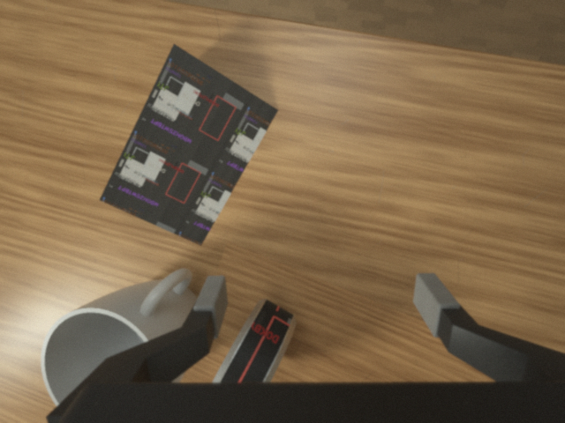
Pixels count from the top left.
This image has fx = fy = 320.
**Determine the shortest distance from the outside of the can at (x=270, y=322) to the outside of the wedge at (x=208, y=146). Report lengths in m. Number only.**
0.076

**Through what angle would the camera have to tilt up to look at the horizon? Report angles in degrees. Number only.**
78

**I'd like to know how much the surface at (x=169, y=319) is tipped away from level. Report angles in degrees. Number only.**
87

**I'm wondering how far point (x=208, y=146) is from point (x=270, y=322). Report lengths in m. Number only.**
0.153

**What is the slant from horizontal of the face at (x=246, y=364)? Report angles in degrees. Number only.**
24

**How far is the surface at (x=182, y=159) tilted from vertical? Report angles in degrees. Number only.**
67

